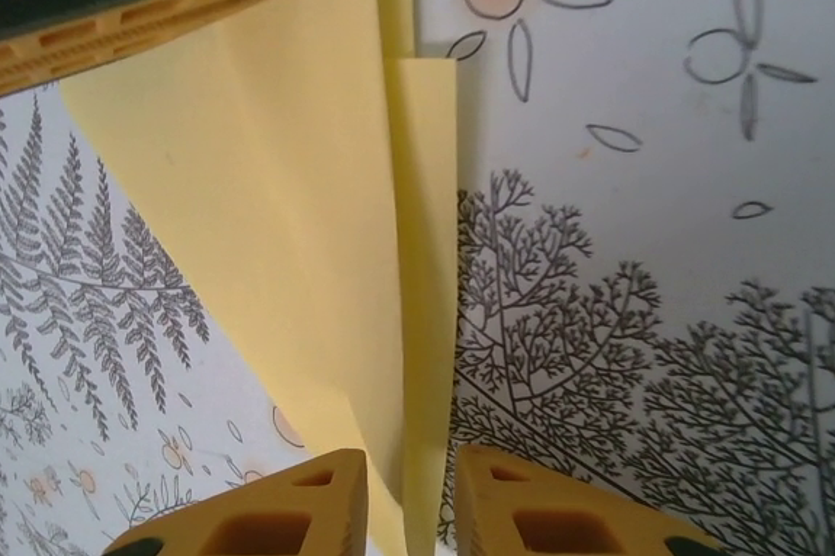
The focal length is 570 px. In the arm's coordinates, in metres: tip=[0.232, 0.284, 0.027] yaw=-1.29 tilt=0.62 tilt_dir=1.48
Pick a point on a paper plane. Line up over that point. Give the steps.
Paper plane: at (307, 211)
Going straight down, the gripper lands at: (447, 443)
Error right in the image ≈ -0.029 m
Error up in the image ≈ 0.041 m
Image right, in the arm's axes = (cos(yaw), sin(yaw)) = (cos(-1.29), sin(-1.29)) = (0.277, -0.961)
Image up, in the arm's axes = (-sin(yaw), cos(yaw)) = (0.961, 0.277)
Move = error right * image right + error up * image up = -0.029 * (0.277, -0.961) + 0.041 * (0.961, 0.277) = (0.031, 0.039) m
Goal = tip + move = (0.232, 0.284) + (0.031, 0.039) = (0.263, 0.323) m
Length of the move = sqrt(0.031^2 + 0.039^2) = 0.050 m
Lined up before the move (within 0.02 m)? 0.050 >= 0.02, so no
